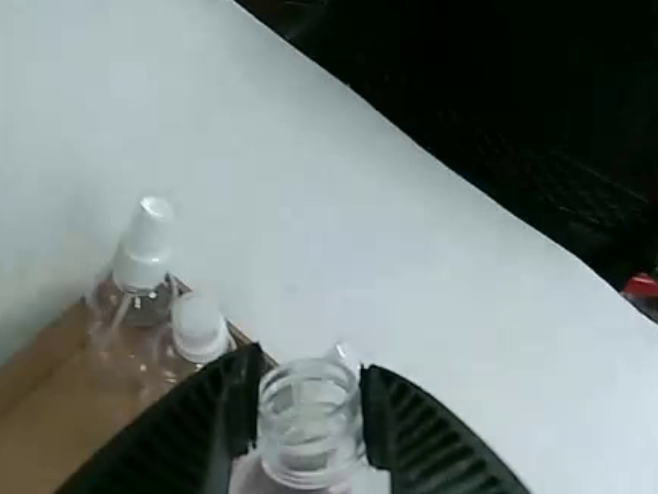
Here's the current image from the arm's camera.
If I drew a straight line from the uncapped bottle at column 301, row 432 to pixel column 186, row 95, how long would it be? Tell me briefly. They're about 41.4 centimeters apart.
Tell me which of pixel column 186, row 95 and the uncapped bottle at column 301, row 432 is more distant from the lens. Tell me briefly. Pixel column 186, row 95 is more distant.
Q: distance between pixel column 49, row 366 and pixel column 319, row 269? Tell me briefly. It comes to 18.0 centimeters.
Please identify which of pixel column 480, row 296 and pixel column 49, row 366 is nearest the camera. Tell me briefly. Pixel column 49, row 366.
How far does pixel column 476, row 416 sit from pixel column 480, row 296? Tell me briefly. I get 9.3 centimeters.
